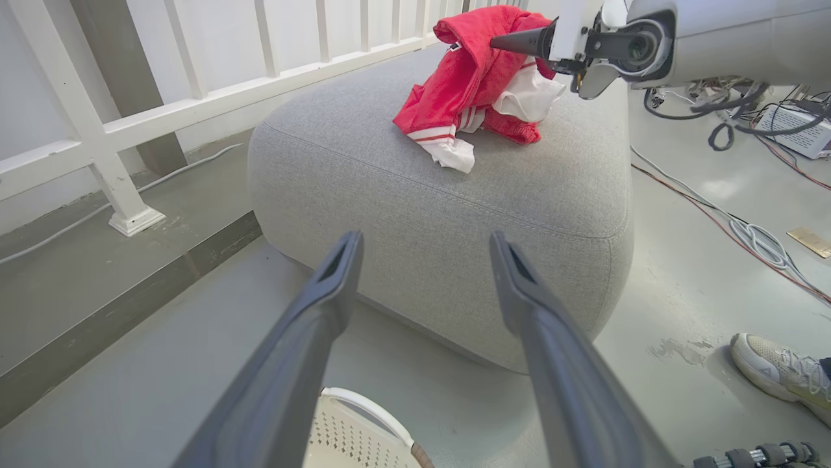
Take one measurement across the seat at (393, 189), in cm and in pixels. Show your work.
True size ~ 49.8 cm
Edge pixels: (248, 157), (633, 242)
Size in pixels = sqrt((633 - 248)**2 + (242 - 157)**2) = 394 px
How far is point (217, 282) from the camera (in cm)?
59.5
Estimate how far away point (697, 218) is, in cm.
97.6
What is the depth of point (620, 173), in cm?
39.6
